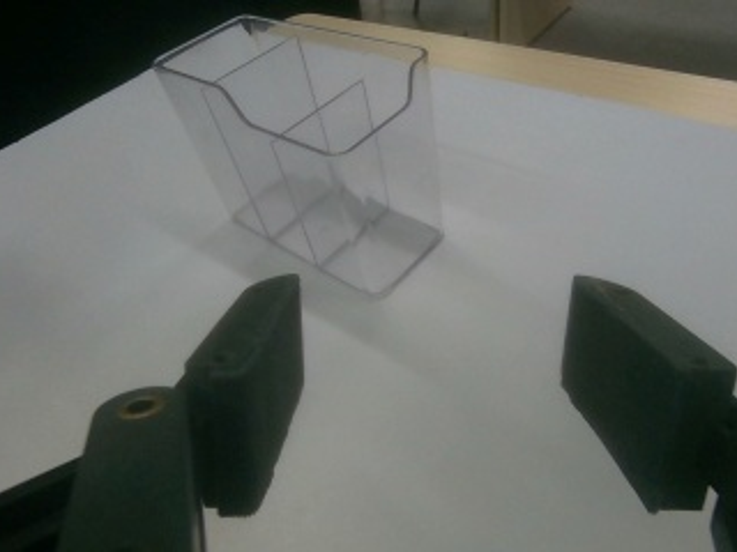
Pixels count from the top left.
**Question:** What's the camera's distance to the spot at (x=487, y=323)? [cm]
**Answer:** 23.0

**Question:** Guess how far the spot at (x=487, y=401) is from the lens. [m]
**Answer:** 0.204

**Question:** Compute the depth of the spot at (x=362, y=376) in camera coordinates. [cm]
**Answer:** 22.3

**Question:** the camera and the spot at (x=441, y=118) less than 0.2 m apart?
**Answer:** No

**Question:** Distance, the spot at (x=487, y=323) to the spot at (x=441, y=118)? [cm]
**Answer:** 18.3

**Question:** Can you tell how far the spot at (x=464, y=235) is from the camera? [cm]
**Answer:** 27.0

